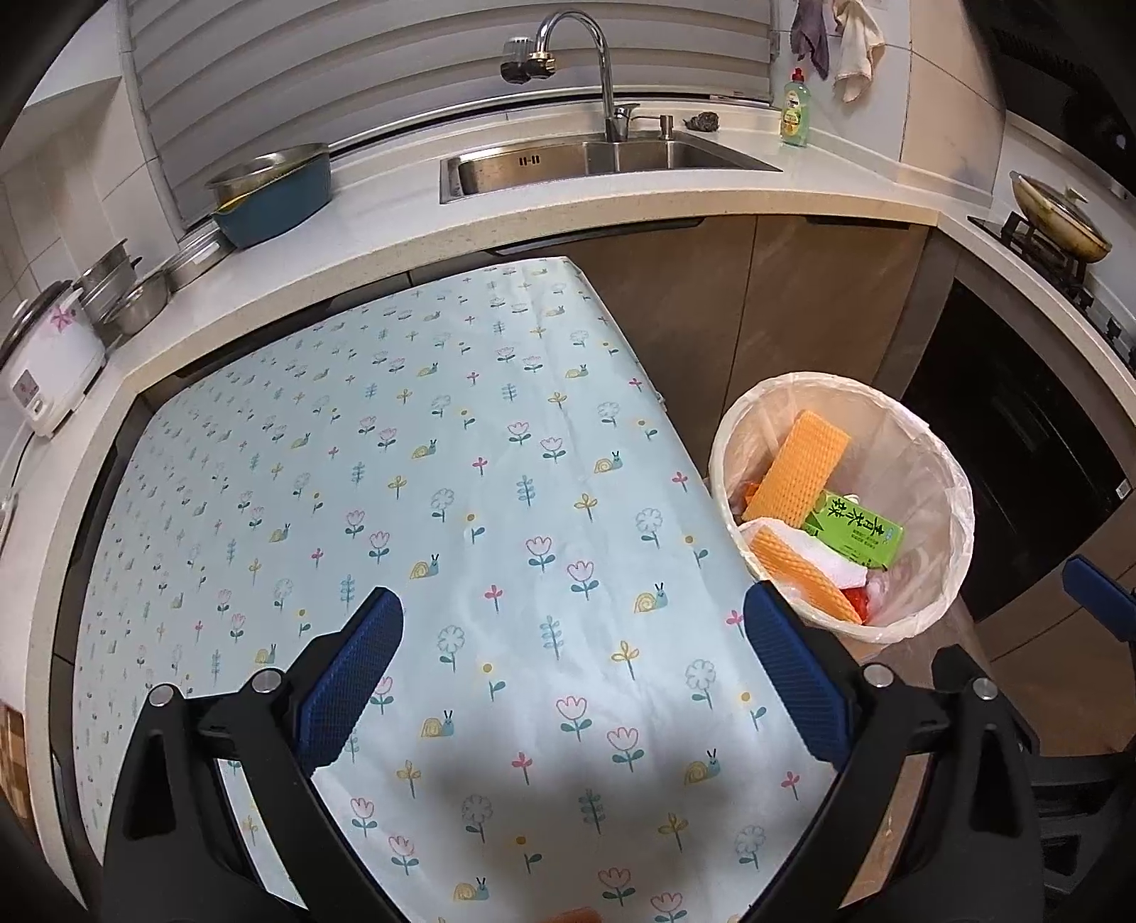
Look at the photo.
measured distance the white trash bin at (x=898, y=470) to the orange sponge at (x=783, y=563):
16.2 cm.
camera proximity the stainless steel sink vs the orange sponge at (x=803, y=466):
The orange sponge.
